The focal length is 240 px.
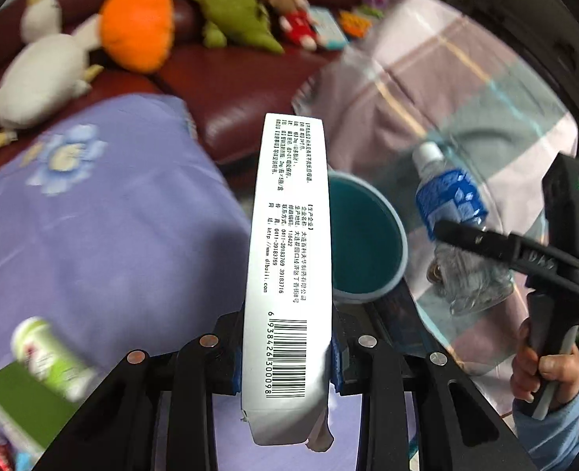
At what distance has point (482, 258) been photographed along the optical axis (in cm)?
14.5

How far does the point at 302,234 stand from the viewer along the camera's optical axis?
9.7 centimetres

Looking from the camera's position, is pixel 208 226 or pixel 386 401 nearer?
pixel 386 401

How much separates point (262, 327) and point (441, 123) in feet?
1.486

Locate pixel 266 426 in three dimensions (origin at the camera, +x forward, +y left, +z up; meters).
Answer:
(0.072, 0.009, -0.074)

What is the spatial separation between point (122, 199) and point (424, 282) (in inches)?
19.35

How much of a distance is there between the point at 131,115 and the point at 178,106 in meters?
0.143

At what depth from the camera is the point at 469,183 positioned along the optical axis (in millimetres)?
161

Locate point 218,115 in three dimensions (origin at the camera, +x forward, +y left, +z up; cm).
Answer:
(45.8, 15.0, 25.6)

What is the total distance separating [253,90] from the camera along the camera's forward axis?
51.3 cm

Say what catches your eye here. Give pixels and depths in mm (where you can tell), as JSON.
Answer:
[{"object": "green-white can", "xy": [52, 354]}, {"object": "teal trash bin", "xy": [366, 236], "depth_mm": 483}, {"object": "plaid blanket", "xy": [469, 106], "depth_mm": 309}, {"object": "white medicine box", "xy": [288, 232], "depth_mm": 96}, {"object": "orange carrot", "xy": [137, 25]}, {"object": "dark red sofa", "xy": [237, 83], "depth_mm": 514}]

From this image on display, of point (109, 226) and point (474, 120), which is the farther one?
point (474, 120)

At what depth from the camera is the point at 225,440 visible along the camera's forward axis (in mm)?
150

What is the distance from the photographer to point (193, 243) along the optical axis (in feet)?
0.750

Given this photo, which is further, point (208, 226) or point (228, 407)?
point (208, 226)

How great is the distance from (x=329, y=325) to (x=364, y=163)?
0.407 m

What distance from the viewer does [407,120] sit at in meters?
0.370

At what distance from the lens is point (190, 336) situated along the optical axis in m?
0.189
